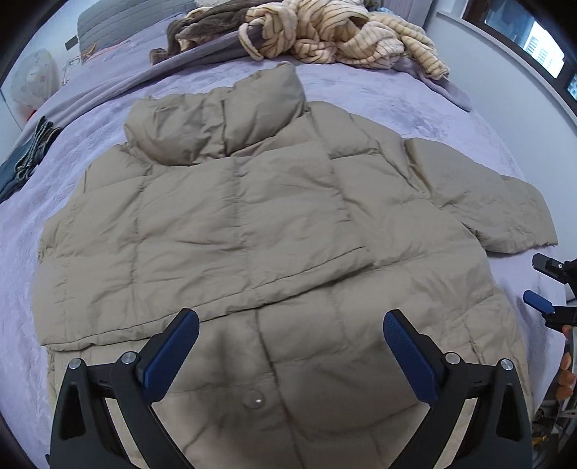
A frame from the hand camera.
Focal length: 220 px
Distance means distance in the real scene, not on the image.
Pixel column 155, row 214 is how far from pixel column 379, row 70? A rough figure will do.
57 cm
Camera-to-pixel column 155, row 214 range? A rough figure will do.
17 cm
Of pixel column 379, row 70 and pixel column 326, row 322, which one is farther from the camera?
Pixel column 379, row 70
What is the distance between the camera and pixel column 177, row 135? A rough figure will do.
19 cm
